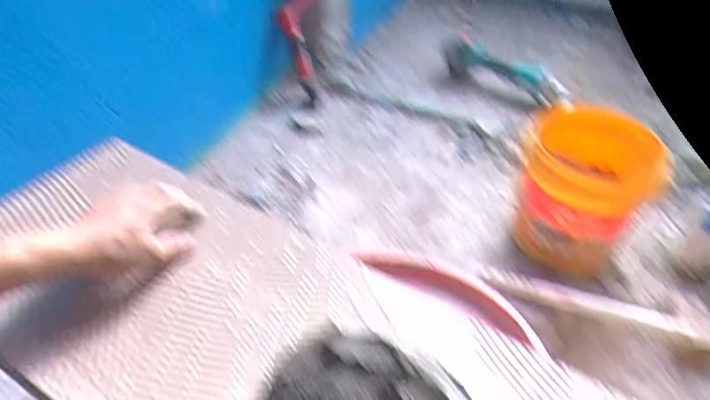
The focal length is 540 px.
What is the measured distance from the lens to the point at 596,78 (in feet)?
5.47

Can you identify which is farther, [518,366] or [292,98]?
[292,98]

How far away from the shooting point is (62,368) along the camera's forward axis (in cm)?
45.6

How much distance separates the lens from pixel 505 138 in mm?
1383

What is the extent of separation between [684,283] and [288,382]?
96.8 centimetres

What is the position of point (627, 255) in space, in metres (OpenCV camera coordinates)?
(0.553, 0.112, 1.091)

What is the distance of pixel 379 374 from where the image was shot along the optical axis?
1.339ft

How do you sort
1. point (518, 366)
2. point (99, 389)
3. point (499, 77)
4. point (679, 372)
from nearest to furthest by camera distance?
point (99, 389)
point (518, 366)
point (679, 372)
point (499, 77)

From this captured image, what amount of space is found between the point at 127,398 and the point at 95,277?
0.392ft

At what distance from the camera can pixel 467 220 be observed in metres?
1.21

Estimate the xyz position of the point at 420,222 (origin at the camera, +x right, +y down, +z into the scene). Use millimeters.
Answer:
(143, 49, 1169)

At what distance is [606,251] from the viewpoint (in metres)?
1.02

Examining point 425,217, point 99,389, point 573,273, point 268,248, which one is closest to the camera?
point 99,389

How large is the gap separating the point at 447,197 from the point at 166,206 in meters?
0.73

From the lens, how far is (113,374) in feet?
1.49

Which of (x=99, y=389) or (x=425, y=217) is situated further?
(x=425, y=217)

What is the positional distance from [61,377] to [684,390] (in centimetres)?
94.3

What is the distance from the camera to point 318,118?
1.46 meters

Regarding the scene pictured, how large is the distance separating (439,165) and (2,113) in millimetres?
899

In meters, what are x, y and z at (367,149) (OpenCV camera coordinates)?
(0.033, -0.133, 1.408)

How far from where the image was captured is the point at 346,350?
0.43m

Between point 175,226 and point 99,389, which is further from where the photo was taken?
point 175,226

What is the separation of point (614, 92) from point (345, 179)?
2.984 ft
